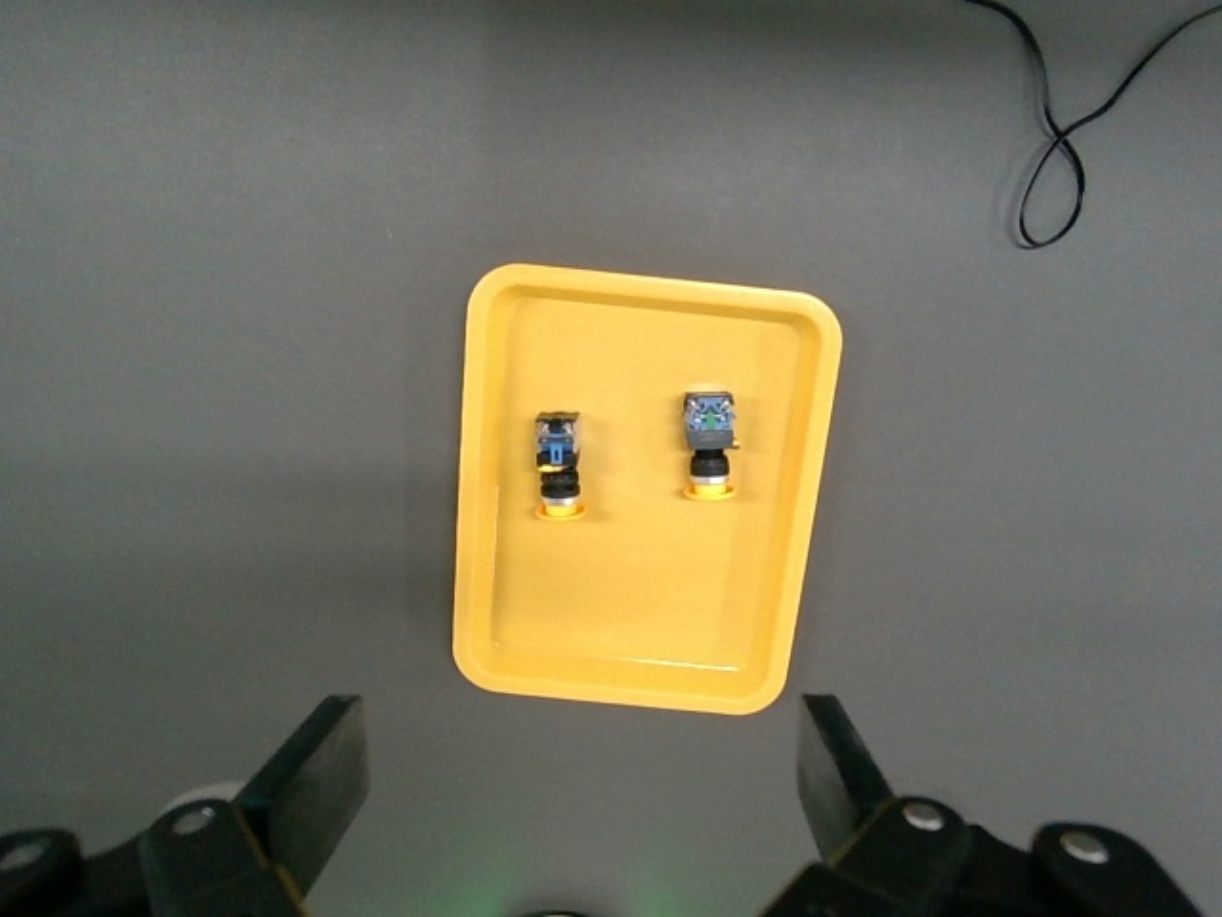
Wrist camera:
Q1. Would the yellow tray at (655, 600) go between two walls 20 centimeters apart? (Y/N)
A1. N

